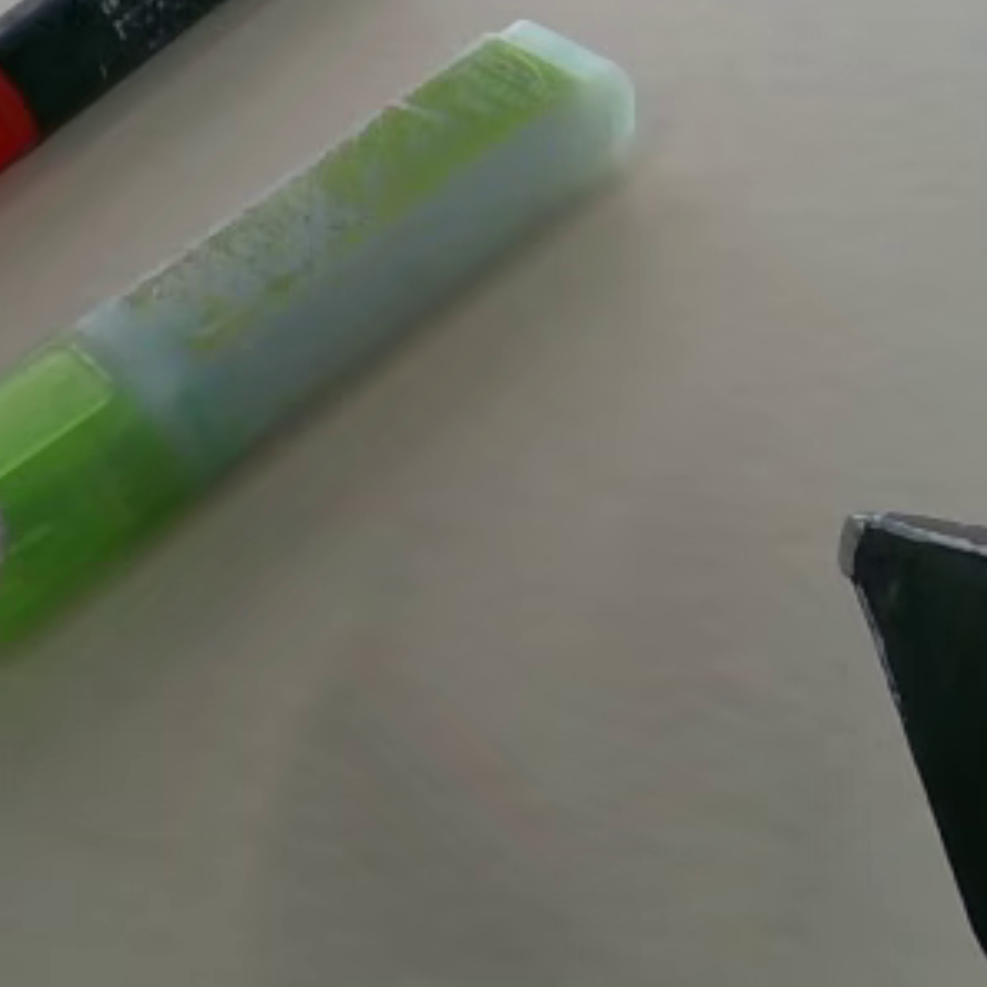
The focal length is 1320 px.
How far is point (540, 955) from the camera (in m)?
0.110
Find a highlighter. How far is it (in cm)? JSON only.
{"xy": [101, 433], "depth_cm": 15.0}
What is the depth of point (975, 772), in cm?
8.5
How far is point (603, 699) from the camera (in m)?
0.124
